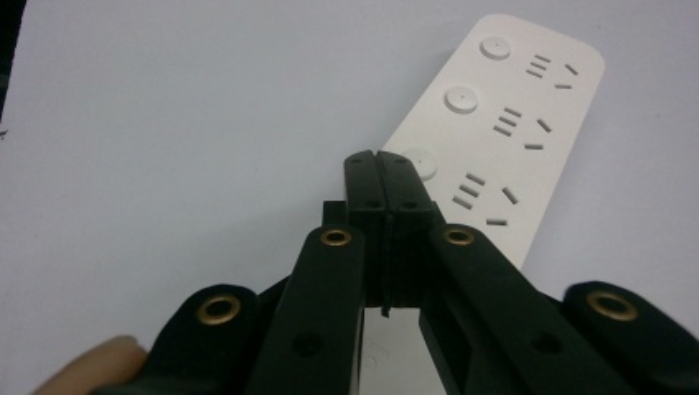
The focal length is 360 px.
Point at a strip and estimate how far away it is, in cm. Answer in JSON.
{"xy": [495, 140], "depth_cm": 15.6}
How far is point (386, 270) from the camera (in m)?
0.087
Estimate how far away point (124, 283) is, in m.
0.153
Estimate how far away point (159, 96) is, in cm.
21.1
